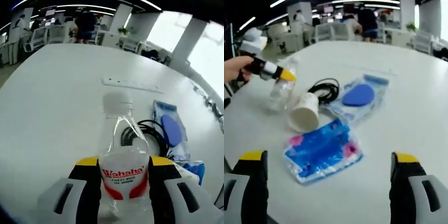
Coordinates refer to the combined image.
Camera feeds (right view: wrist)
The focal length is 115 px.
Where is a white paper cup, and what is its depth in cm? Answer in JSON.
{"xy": [305, 112], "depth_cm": 22.9}
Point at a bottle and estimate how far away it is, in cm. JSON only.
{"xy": [280, 91], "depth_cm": 28.7}
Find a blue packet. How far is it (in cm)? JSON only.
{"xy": [322, 151], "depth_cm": 19.3}
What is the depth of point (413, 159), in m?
0.072
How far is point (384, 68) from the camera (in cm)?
45.9
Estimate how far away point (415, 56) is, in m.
0.584
